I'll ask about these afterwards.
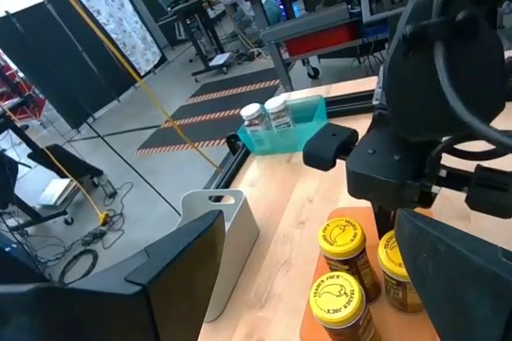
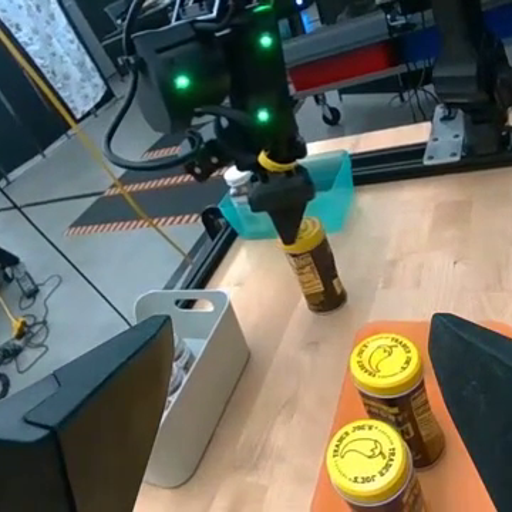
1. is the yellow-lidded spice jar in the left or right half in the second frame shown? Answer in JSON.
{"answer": "right"}
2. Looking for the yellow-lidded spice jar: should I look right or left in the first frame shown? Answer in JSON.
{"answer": "right"}
